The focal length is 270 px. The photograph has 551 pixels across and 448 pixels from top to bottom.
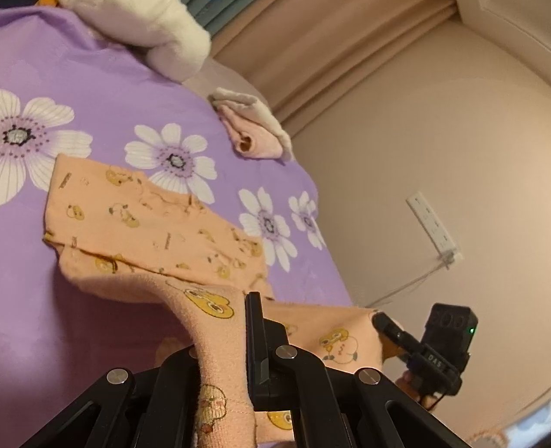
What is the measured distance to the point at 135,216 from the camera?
338 mm

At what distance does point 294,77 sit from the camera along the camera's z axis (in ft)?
4.809

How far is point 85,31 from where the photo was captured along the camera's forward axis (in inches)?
13.85

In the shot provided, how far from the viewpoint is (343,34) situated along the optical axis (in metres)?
1.296

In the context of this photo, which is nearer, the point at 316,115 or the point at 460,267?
the point at 460,267

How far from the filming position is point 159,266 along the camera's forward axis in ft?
1.068

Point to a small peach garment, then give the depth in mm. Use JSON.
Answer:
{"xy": [156, 229], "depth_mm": 360}

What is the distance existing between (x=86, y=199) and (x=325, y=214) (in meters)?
1.319

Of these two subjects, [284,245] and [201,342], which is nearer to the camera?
[201,342]

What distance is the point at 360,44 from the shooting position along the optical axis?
4.542 feet

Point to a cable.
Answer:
[433,270]

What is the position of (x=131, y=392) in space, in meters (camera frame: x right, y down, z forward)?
(-0.042, 0.051, 0.060)

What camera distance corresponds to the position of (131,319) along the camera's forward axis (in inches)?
9.68

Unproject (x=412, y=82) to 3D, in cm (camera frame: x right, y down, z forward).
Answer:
(89.2, -89.6, 137.6)

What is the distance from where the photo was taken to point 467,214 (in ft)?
3.446

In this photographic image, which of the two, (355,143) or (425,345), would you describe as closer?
(425,345)

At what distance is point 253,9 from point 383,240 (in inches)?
51.98

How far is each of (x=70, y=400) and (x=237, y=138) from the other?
700 mm

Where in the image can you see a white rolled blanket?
(126, 8)

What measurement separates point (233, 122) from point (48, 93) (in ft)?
1.668
